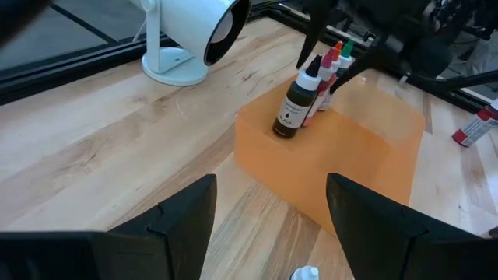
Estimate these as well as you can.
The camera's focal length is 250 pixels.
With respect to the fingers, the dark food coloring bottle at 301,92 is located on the right.
